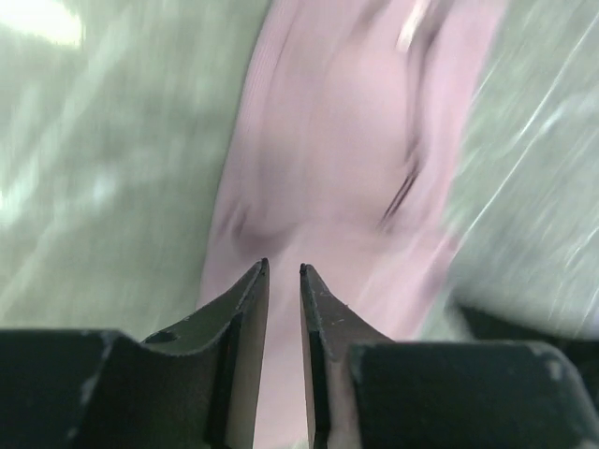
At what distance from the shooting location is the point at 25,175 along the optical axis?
16.1 centimetres

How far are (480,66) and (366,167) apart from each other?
0.407ft

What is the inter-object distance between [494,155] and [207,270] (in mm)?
263

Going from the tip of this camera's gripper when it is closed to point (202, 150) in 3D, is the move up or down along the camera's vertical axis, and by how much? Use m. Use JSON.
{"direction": "up", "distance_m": 0.059}

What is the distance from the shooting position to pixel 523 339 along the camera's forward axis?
22.7 cm

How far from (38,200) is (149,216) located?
0.049 meters

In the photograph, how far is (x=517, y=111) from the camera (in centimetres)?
31.4

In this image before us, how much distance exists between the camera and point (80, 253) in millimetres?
183

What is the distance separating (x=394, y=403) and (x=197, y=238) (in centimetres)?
19.2

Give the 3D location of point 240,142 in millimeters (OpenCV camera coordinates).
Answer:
(-32, -47, 204)

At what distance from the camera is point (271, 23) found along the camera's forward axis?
19.2 centimetres

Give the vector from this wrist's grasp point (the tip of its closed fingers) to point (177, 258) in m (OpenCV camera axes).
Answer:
(-0.063, 0.000, 0.059)

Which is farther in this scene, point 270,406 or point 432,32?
point 270,406

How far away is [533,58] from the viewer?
30.2 cm

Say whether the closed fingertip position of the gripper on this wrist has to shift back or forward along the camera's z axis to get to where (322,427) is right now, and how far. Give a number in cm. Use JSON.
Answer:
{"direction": "back", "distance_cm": 9.4}

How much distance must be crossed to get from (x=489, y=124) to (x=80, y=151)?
0.972ft

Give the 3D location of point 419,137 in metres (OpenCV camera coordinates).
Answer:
(0.090, -0.066, 0.269)

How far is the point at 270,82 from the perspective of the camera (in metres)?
0.201

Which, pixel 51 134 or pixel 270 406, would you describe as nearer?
pixel 51 134

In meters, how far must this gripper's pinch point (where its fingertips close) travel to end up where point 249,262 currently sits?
0.087

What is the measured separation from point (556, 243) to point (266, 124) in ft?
1.317

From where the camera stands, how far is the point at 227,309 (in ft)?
0.307

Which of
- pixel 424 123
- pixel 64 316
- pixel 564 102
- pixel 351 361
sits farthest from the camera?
pixel 564 102

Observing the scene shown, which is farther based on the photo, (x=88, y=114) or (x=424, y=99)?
(x=424, y=99)

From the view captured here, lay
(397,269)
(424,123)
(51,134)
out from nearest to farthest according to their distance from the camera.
1. (51,134)
2. (424,123)
3. (397,269)

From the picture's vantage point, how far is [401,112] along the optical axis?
0.253 meters

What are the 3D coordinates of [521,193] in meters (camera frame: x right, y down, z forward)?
(0.221, -0.033, 0.359)
